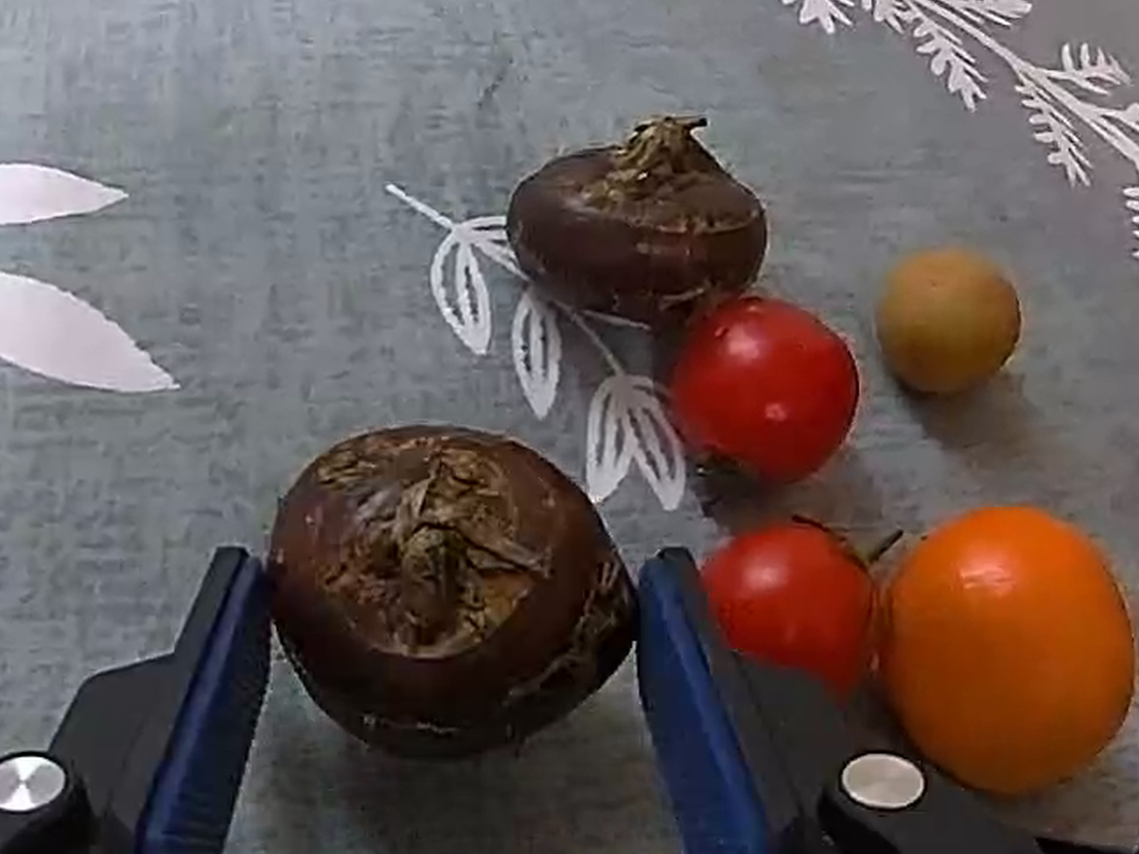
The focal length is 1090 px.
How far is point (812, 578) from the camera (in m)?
0.134
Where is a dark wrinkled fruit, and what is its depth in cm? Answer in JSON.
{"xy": [451, 597], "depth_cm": 10.9}
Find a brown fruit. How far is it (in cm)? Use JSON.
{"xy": [949, 310], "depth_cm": 17.3}
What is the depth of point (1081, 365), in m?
0.196
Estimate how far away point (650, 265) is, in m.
0.165
